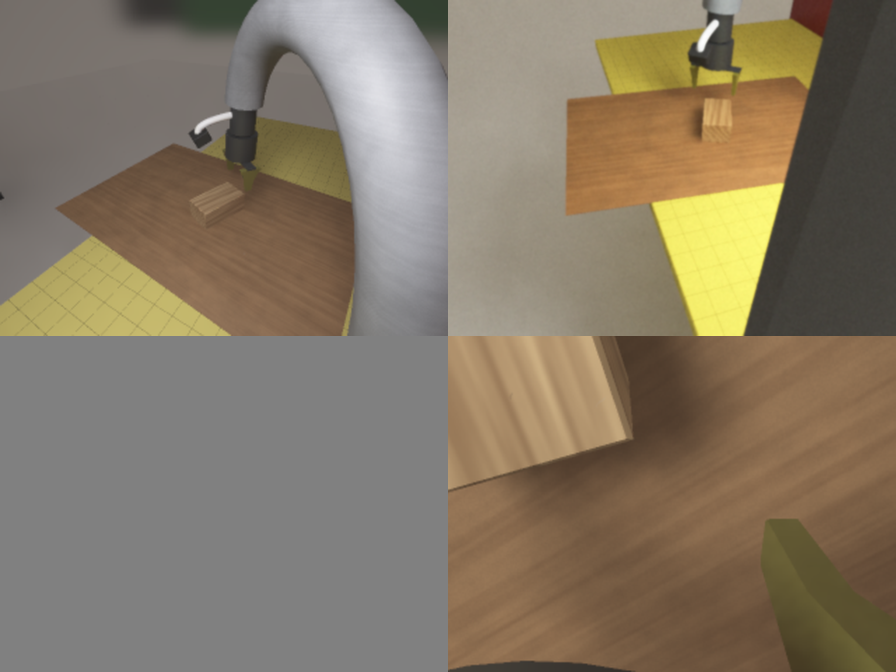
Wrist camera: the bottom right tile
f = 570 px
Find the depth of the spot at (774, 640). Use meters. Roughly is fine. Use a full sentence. From the viewpoint of this photo, the spot at (774, 640) is 0.23 m away.
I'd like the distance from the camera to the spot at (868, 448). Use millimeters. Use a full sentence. The camera sees the spot at (868, 448) at a depth of 188 mm.
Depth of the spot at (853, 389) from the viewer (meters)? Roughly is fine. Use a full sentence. The spot at (853, 389) sits 0.18 m from the camera.
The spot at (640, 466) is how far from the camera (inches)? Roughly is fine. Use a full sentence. The distance from the camera to the spot at (640, 466) is 7 in.
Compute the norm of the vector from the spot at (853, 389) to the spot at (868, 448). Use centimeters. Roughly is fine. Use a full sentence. The actual distance between the spot at (853, 389) and the spot at (868, 448) is close to 2 cm.
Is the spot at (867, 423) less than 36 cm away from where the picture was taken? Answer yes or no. Yes.
